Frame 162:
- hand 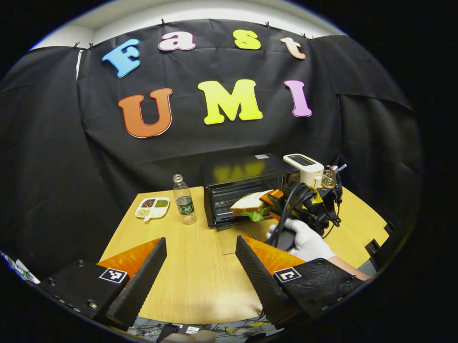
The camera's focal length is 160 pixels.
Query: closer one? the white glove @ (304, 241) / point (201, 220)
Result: the white glove @ (304, 241)
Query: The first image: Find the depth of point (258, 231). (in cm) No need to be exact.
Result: 46 centimeters
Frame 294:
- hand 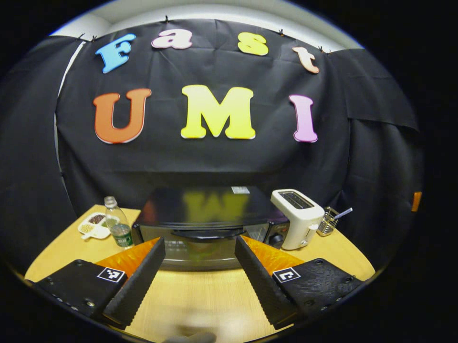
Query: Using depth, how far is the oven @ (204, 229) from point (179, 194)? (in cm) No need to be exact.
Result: 16 centimeters
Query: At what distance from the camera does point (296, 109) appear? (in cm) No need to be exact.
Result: 68 centimeters
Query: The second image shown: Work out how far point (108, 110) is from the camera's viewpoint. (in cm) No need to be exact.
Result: 48 centimeters
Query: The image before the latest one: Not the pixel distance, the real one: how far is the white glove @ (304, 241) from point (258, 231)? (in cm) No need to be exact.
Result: 28 centimeters
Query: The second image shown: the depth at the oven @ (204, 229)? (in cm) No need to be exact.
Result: 25 centimeters
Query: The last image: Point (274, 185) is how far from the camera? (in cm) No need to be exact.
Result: 75 centimeters
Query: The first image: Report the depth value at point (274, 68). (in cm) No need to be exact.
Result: 72 centimeters
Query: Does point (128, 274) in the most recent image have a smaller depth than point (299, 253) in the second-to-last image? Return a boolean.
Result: true
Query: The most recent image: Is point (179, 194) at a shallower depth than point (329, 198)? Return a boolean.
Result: true
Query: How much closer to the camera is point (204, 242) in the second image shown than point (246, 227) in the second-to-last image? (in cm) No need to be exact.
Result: 24 centimeters
